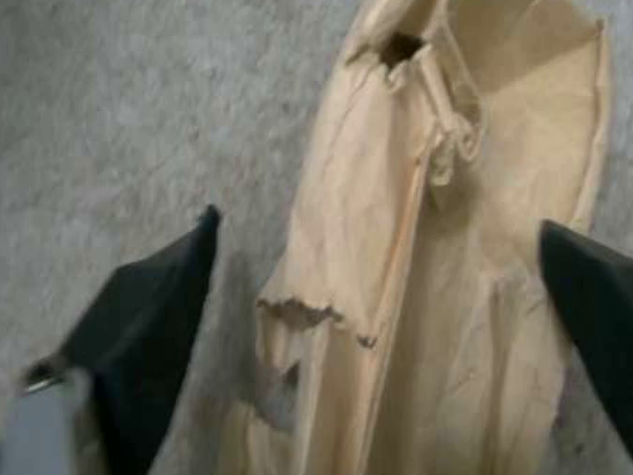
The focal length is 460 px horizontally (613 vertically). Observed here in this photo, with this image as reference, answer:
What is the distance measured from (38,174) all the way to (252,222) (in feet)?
0.235

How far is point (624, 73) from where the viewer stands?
17.5 centimetres

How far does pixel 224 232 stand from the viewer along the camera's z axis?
0.156 meters

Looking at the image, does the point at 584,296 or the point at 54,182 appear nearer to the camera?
the point at 584,296

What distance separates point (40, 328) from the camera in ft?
0.479

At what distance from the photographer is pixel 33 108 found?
16.3 cm

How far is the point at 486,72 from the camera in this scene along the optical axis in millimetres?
150

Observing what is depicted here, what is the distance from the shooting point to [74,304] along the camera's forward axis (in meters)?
0.148

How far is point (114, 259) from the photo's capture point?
152 millimetres

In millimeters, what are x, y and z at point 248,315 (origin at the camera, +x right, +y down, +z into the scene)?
(-22, 19, 151)

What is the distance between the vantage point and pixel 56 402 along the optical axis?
75 mm

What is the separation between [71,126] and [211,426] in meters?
0.091

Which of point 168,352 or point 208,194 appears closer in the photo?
point 168,352

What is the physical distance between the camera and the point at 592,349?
102mm

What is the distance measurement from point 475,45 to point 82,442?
133 millimetres

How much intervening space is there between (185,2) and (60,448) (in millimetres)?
139

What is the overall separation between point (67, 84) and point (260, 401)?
0.107 m

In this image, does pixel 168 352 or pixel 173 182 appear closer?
pixel 168 352

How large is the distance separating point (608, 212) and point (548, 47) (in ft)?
0.171

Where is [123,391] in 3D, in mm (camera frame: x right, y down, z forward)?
(-34, 21, 83)

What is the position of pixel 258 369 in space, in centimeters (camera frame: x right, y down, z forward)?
(-1.8, 3.2, 14.7)
